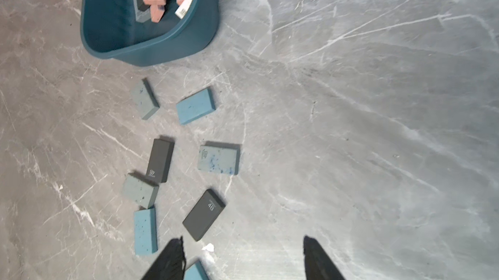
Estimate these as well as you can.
[INFO] the dark eraser @ (205,211) left-right offset relative to the gripper (metres): 0.04 to the left
[INFO] side offset from the fingertips to the grey eraser @ (143,97) (metres): 0.13 to the left
[INFO] camera-to-dark eraser @ (205,211) distance (metres): 0.25
